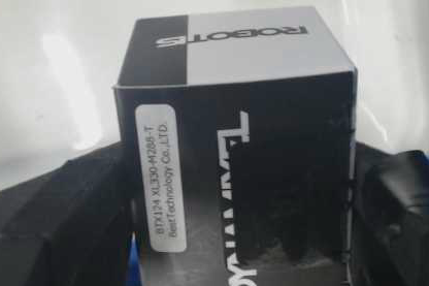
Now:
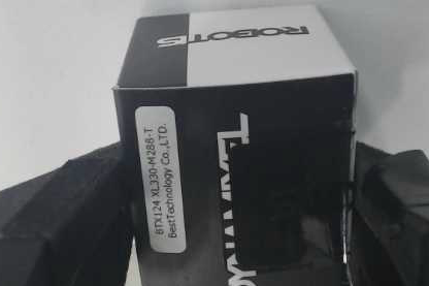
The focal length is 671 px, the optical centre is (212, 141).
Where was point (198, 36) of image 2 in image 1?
moved
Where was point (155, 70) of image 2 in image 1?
moved
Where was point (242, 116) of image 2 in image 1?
moved
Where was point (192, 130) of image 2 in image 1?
moved
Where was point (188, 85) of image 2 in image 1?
moved
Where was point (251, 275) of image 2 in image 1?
moved
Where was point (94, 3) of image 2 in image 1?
out of view
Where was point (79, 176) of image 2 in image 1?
on the gripper
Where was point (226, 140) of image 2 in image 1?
moved
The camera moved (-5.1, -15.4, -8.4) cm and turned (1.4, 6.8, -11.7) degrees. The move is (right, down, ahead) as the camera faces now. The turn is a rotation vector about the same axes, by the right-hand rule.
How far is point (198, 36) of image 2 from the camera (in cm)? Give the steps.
Same point in image 1: it moved, so can't triangulate
Estimated depth ~ 14.8 cm
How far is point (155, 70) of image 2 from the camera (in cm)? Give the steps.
Same point in image 1: it moved, so can't triangulate
Estimated depth ~ 12.9 cm
